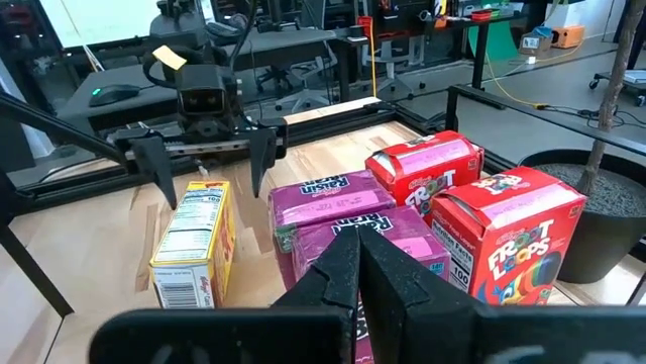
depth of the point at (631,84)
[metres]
About 2.8m.
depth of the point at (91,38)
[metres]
About 2.6m.
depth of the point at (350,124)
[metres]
About 0.7m.
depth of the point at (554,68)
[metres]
About 3.7m.
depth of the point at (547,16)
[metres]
About 4.1m.
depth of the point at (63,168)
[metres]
About 0.7m.
